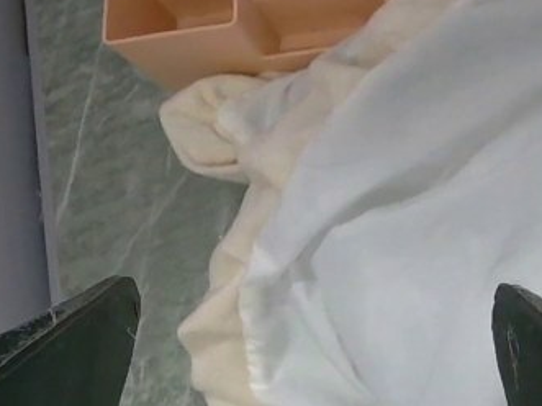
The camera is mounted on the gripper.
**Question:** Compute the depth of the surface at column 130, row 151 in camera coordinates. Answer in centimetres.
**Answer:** 46.7 centimetres.

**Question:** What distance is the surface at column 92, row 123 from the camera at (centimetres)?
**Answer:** That's 48.2 centimetres.

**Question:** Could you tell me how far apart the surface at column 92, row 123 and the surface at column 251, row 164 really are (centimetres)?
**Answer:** Close to 18.4 centimetres.

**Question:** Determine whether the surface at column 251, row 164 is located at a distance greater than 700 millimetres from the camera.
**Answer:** No.

